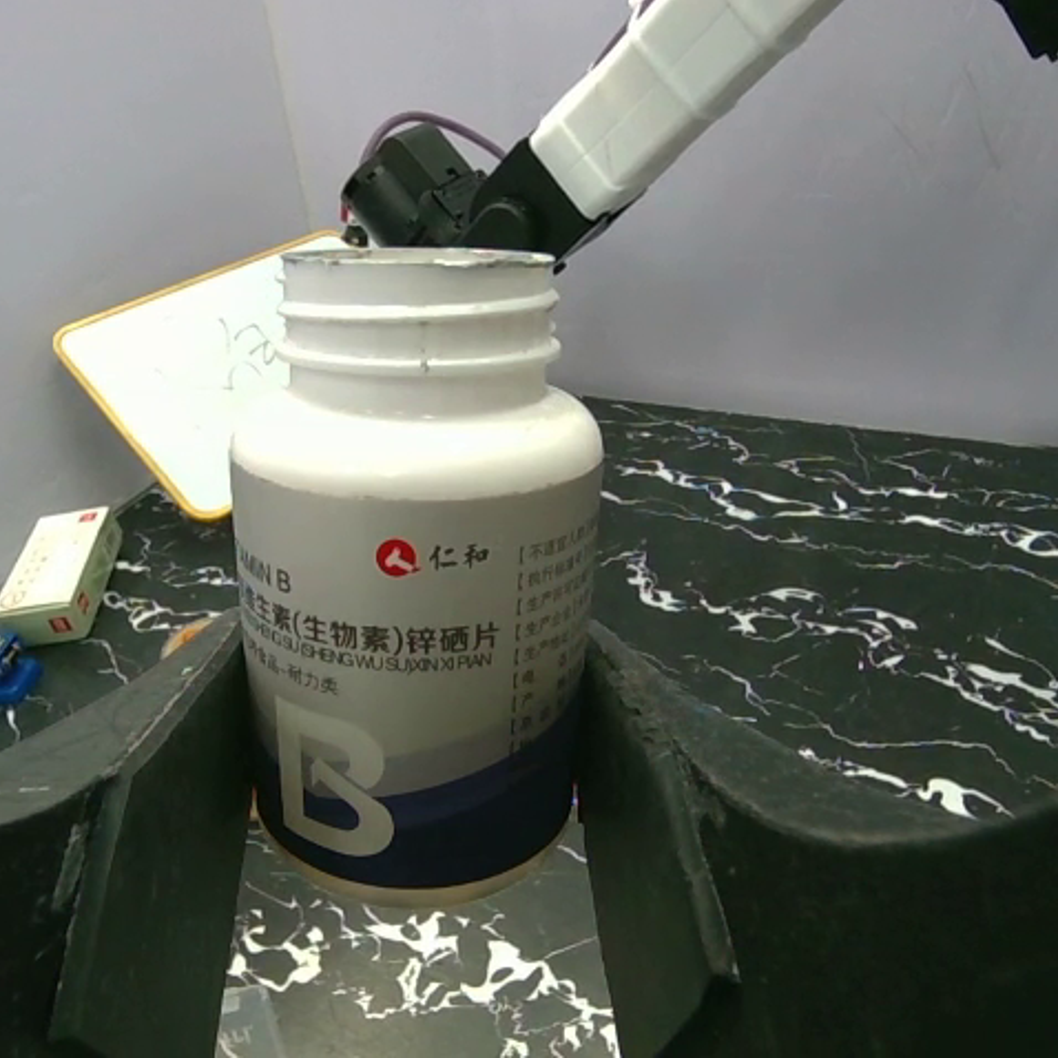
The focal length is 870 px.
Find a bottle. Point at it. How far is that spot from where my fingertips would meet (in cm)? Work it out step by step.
Where the fingertips would meet: at (415, 643), depth ≈ 14.9 cm
Bottle: at (415, 483), depth ≈ 9.7 cm
Ahead = object depth - fingertip depth = 9.7 - 14.9 = -5.2 cm
Right of the fingertips ≈ 0.1 cm
Down from the fingertips ≈ -2.4 cm
Total distance = √(ahead² + right² + down²) = √((-5.2)² + 0.1² + (-2.4)²) = 5.7 cm
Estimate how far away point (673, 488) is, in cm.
61.7
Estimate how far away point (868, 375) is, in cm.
67.0
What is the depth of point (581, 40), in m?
0.66
